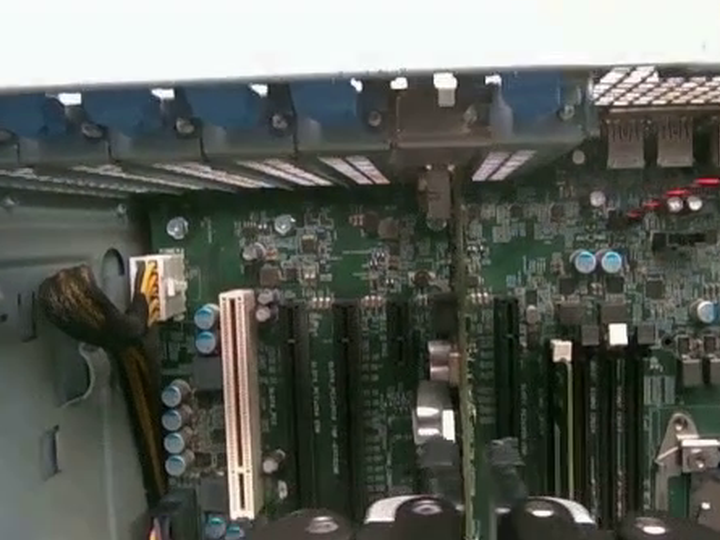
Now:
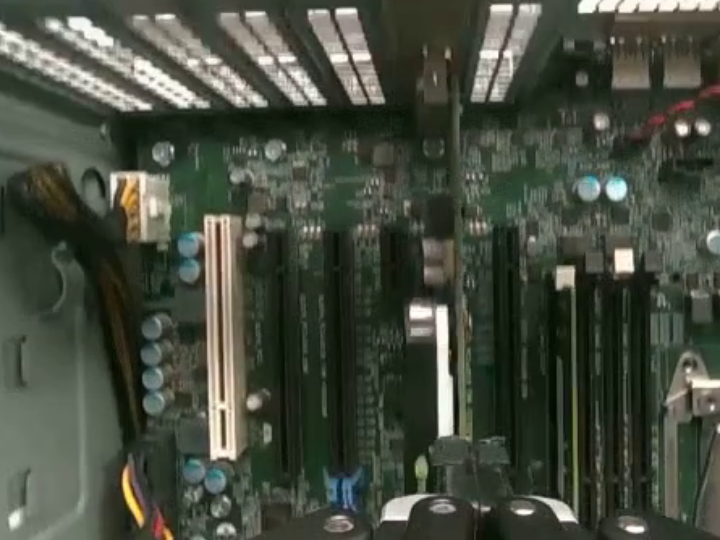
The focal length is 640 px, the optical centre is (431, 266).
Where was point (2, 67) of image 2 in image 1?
[29, 186]
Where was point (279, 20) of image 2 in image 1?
[292, 161]
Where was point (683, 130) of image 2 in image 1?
[676, 206]
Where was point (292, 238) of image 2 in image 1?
[302, 310]
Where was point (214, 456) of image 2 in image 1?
[234, 516]
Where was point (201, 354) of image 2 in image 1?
[218, 418]
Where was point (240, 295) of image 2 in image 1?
[254, 363]
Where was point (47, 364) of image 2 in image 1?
[78, 446]
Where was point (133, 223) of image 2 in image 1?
[153, 306]
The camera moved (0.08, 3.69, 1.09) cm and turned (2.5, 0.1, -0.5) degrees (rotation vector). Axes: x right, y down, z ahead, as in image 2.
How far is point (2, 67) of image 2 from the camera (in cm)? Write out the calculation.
In image 1: (29, 186)
Lens distortion: small
Corrected for the turn = (29, 186) rotated by (-2.5, -0.1, 0.5) degrees = (30, 211)
Disparity in y = 211 - 67 = 144 px
Pixels from centre = 211 - 266 = -55 px
Depth = (focal length * move down - pixels from centre * move ahead) / disparity = (640 * 3.69 - (-55) * 1.09) / 144 = (2361.6 - (-59.95)) / 144 = 2421.55 / 144 = 16.8 cm
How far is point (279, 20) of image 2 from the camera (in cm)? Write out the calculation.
In image 1: (292, 161)
Lens distortion: small
Corrected for the turn = (292, 161) rotated by (-2.5, -0.1, 0.5) degrees = (292, 188)
Disparity in y = 188 - 20 = 168 px
Pixels from centre = 188 - 266 = -78 px
Depth = (focal length * move down - pixels from centre * move ahead) / disparity = (640 * 3.69 - (-78) * 1.09) / 168 = (2361.6 - (-85.02)) / 168 = 2446.62 / 168 = 14.6 cm
